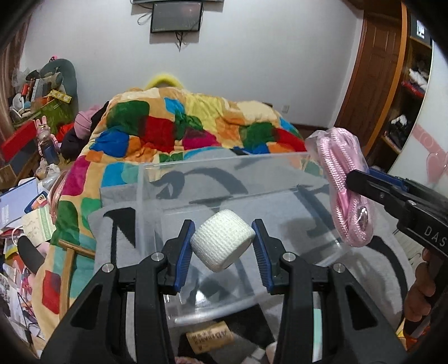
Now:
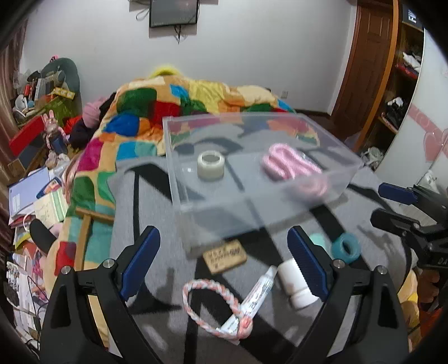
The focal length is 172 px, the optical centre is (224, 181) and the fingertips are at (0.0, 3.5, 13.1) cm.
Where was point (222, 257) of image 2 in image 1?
[207, 339]
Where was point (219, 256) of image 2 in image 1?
[204, 338]
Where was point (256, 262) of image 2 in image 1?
[243, 340]
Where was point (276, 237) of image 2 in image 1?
[269, 312]
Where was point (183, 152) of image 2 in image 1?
[166, 198]
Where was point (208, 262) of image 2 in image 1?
[191, 343]
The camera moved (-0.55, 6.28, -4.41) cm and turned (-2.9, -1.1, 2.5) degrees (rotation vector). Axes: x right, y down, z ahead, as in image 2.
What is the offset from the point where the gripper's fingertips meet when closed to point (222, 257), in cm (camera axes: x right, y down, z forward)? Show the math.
Match in image 1: (207, 339)
Lens distortion: too large to triangulate
Depth: about 15.5 cm
Right of the camera: about -0.1 cm
Down from the camera: about 7.4 cm
Offset = (right, down, depth) - fingertips = (-0.1, 7.4, 15.5) - (0.0, 3.5, 13.1) = (-0.1, 3.9, 2.4) cm
Is that point where the fingertips would close? no
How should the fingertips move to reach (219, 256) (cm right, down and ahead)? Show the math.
Match in image 1: (204, 338)
Lens distortion: too large to triangulate
Depth: about 15.5 cm
Right of the camera: about -0.4 cm
Down from the camera: about 7.3 cm
Offset = (right, down, depth) - fingertips = (-0.4, 7.3, 15.5) - (0.0, 3.5, 13.1) = (-0.4, 3.8, 2.4) cm
Is that point where the fingertips would close? no
